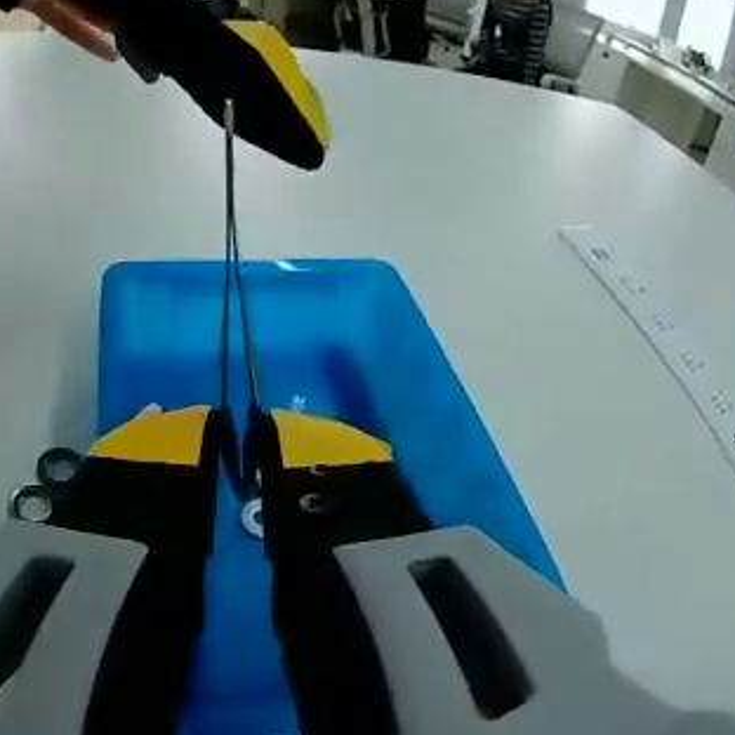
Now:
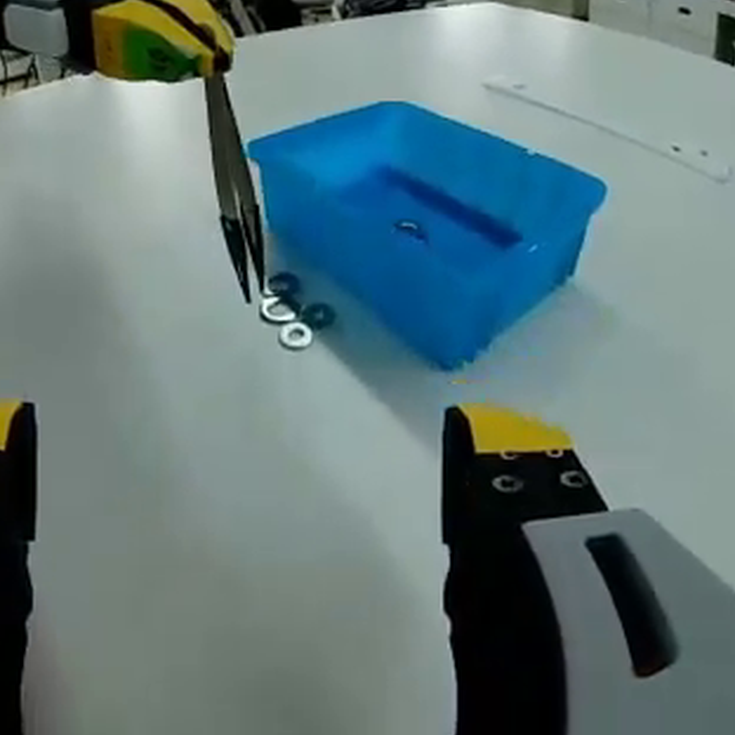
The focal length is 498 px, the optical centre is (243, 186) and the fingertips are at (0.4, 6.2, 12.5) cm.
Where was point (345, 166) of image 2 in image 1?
[279, 327]
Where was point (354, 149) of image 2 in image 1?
[299, 310]
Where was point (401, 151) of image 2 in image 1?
[366, 339]
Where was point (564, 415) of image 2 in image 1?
out of view
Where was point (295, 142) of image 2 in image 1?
[194, 280]
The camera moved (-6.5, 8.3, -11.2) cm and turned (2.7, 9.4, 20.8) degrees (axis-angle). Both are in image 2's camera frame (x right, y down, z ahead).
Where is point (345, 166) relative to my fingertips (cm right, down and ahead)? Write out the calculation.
Match in image 1: (279, 327)
Lens distortion: small
Corrected for the turn = (279, 327) rotated by (-2.7, -9.4, -20.8) degrees = (251, 344)
Disparity in y = 344 − 166 = 178 px
Pixels from centre = 344 − 186 = 158 px
Depth = (focal length × move down − pixels from centre × move ahead) / disparity = (498 × 8.3 − 158 × (-11.2)) / 178 = (4133.4 − (-1769.6)) / 178 = 5903 / 178 = 33.2 cm
Right of the camera = (x − centre x) × depth / focal length = (345 − 243) × 33.2 / 498 = 6.8 cm
Down from the camera = (y − centre y) × depth / focal length = (166 − 186) × 33.2 / 498 = -1.3 cm
Offset = (right, down, depth) − fingertips = (6.8, -1.3, 33.2) − (0.4, 6.2, 12.5) = (6.4, -7.5, 20.7) cm
Between the fingers? no
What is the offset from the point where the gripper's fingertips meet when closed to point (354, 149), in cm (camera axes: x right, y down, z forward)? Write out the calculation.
Match in image 1: (299, 310)
Lens distortion: small
Corrected for the turn = (299, 310) rotated by (-2.7, -9.4, -20.8) degrees = (264, 320)
Disparity in y = 320 − 149 = 171 px
Pixels from centre = 320 − 186 = 134 px
Depth = (focal length × move down − pixels from centre × move ahead) / disparity = (498 × 8.3 − 134 × (-11.2)) / 171 = (4133.4 − (-1500.8)) / 171 = 5634.2 / 171 = 32.9 cm
Right of the camera ≈ 7.5 cm
Down from the camera ≈ -2.5 cm
Offset = (right, down, depth) − fingertips = (7.5, -2.5, 32.9) − (0.4, 6.2, 12.5) = (7.1, -8.7, 20.4) cm
Between the fingers? no
